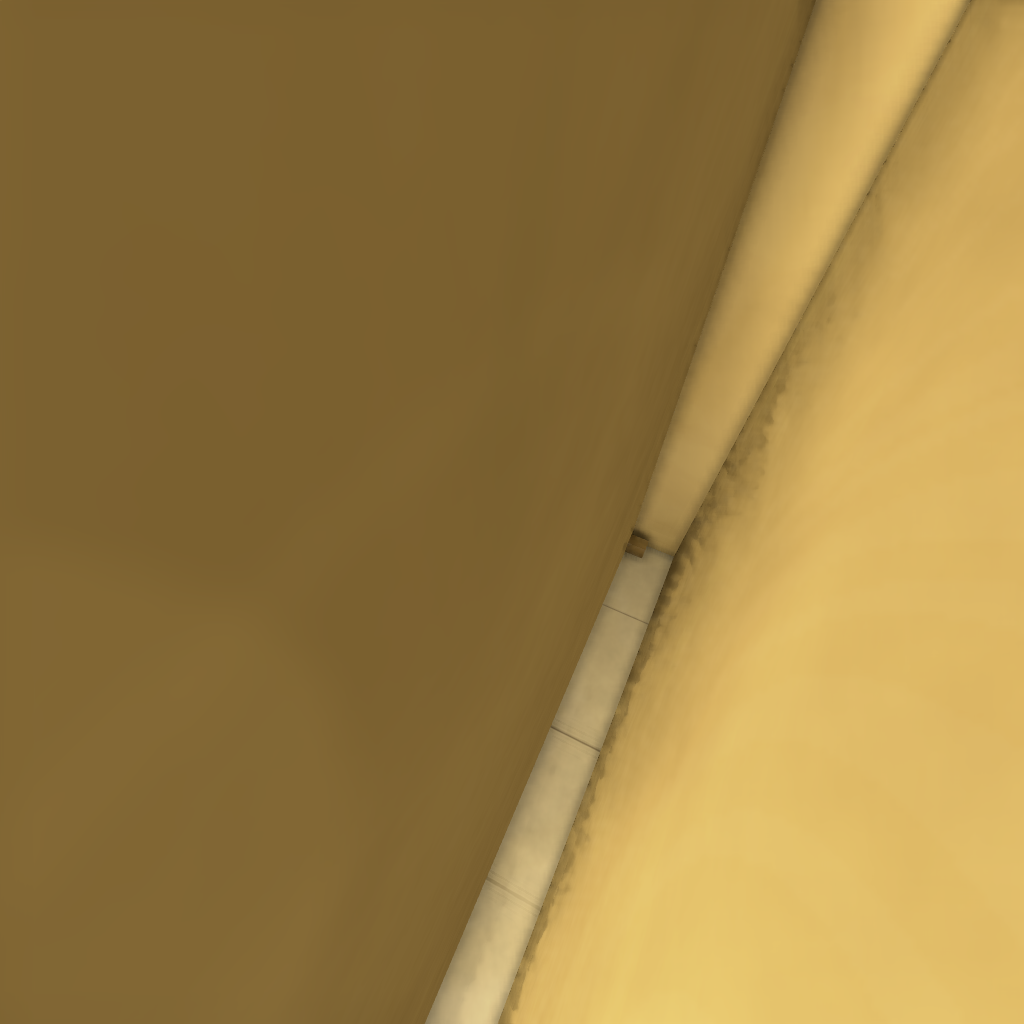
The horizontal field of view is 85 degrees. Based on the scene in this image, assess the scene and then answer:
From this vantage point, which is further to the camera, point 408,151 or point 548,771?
point 548,771

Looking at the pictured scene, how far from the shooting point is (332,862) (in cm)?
21.4

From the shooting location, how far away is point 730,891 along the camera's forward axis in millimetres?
319

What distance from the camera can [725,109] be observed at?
0.40m

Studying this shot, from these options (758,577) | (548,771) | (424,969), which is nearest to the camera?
(758,577)

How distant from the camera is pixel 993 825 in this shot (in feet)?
0.51

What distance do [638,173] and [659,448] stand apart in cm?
135.3

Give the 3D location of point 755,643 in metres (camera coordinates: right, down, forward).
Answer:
(0.210, 0.114, 0.481)

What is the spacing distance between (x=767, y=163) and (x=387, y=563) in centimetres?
110.1

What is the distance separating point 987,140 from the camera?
1.339ft

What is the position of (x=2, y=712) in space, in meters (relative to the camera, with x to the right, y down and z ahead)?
(-0.062, 0.025, 0.068)

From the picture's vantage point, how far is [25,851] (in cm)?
7.9

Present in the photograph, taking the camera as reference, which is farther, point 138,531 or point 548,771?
point 548,771

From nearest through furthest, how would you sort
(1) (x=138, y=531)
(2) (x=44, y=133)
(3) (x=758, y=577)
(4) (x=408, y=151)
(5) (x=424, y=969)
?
(2) (x=44, y=133)
(1) (x=138, y=531)
(4) (x=408, y=151)
(3) (x=758, y=577)
(5) (x=424, y=969)

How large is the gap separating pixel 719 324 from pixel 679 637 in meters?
0.70

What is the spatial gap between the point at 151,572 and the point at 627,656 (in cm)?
204.0

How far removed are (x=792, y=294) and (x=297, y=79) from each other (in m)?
1.25

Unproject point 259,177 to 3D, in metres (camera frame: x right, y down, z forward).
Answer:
(-0.033, -0.044, 0.073)

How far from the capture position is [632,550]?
7.097 feet

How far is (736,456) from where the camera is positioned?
131.5cm

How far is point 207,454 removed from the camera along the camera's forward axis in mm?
83

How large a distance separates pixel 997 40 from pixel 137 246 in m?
0.75

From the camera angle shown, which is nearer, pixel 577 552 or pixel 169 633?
pixel 169 633
